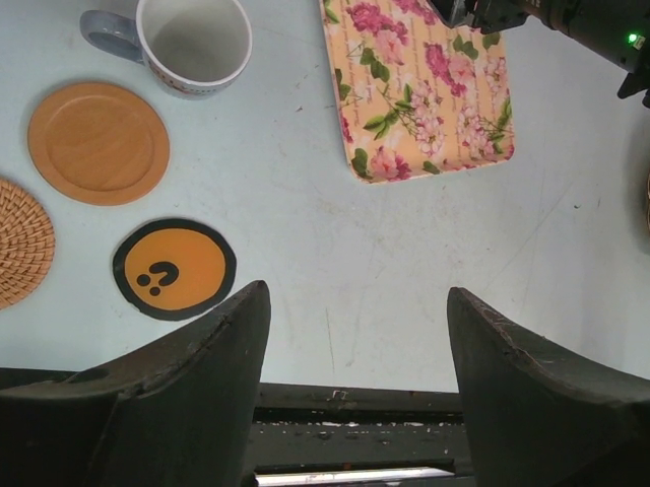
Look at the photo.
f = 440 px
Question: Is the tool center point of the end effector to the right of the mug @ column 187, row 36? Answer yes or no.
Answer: Yes.

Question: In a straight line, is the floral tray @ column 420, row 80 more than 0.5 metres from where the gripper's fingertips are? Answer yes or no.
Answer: No.

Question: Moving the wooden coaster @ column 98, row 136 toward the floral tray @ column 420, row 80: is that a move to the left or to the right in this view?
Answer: Right.

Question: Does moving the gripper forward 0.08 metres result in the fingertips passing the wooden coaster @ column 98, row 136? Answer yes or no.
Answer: No.

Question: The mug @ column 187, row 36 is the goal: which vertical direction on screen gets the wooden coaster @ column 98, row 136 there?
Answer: Up.

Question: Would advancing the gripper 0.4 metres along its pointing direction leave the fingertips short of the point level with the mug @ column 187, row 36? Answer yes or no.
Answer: No.

